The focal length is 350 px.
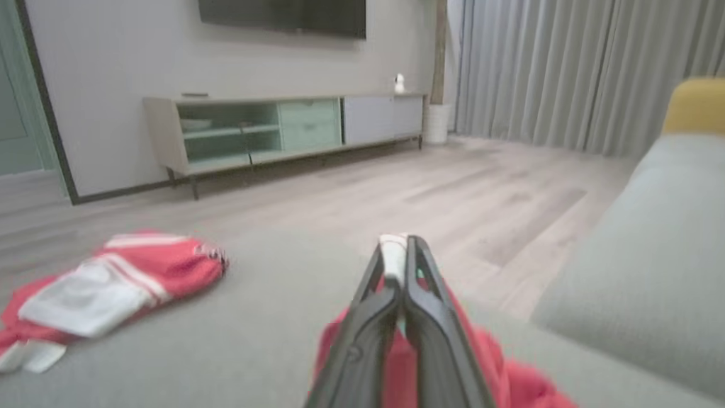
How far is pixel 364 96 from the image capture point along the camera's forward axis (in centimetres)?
248.6

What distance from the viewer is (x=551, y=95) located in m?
3.225

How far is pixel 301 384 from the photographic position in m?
0.275

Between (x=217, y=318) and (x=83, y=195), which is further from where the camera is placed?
(x=83, y=195)

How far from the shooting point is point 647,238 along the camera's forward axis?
0.552m

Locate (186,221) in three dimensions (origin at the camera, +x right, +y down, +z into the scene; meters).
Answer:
(-0.777, 0.080, 1.634)

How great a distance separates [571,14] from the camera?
2.953 m

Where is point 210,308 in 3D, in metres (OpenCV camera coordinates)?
(-0.161, 0.112, 0.385)

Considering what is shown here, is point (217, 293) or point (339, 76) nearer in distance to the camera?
point (217, 293)

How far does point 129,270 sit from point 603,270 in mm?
620

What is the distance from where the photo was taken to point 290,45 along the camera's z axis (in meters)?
2.419

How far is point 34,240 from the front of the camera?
1472 mm

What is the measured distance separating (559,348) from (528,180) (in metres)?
2.094

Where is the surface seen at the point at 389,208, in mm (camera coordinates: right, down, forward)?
(136, 24, 1737)

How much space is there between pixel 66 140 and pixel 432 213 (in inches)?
70.48

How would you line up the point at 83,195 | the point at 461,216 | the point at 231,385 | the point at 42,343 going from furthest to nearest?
1. the point at 83,195
2. the point at 461,216
3. the point at 42,343
4. the point at 231,385

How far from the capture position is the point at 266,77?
7.754ft

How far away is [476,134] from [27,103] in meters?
3.761

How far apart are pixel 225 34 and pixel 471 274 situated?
1956 mm

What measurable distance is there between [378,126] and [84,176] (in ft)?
5.770

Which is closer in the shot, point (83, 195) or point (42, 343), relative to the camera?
point (42, 343)

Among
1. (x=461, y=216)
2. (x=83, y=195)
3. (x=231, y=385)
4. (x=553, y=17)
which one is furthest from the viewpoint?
(x=553, y=17)

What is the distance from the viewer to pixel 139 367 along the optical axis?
1.008 feet
